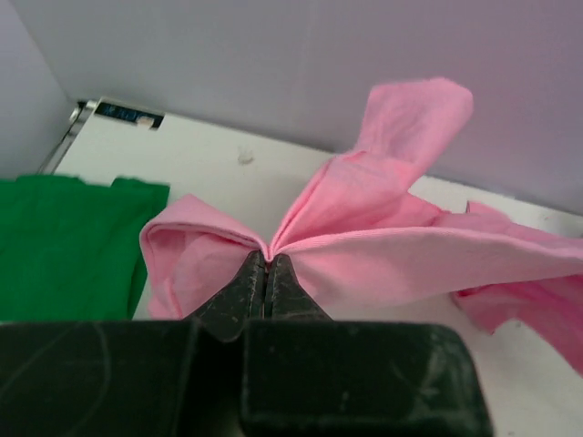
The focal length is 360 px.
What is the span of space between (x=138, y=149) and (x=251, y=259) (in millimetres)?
499

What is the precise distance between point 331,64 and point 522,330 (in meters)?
0.45

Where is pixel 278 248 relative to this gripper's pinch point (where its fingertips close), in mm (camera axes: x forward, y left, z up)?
(3, -3, 6)

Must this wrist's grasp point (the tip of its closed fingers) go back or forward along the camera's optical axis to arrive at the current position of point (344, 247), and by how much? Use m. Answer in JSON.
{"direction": "forward", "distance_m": 0.020}

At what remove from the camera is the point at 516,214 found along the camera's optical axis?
59.1 cm

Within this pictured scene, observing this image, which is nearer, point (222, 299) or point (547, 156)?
point (222, 299)

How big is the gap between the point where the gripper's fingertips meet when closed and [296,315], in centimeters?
6.7

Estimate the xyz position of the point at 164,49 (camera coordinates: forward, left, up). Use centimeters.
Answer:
(48.8, 16.5, 23.7)

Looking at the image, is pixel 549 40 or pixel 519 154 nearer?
pixel 549 40

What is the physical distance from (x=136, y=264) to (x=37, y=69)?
344 millimetres

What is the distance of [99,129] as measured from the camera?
0.57 m

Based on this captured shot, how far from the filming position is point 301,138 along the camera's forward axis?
59.8 centimetres

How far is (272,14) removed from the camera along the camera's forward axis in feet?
1.36

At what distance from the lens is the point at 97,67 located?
540 mm

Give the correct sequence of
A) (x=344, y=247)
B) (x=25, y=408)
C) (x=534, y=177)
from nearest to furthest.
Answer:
(x=25, y=408), (x=344, y=247), (x=534, y=177)

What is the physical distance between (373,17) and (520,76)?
0.630 ft

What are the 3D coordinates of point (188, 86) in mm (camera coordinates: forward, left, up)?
(542, 147, 206)

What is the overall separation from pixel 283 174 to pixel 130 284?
278 millimetres

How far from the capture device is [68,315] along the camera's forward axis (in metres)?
0.41

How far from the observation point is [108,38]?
0.49 m

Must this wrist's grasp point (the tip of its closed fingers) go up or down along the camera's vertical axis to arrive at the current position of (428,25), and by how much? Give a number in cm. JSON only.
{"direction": "up", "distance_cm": 23.3}

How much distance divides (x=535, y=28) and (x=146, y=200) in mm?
490

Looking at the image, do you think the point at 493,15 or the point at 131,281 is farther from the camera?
the point at 131,281

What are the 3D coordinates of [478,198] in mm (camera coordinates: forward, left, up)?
(596, -325, 39)

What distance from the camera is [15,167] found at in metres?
0.53

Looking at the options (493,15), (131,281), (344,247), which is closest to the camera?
(344,247)

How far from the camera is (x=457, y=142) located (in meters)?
0.53
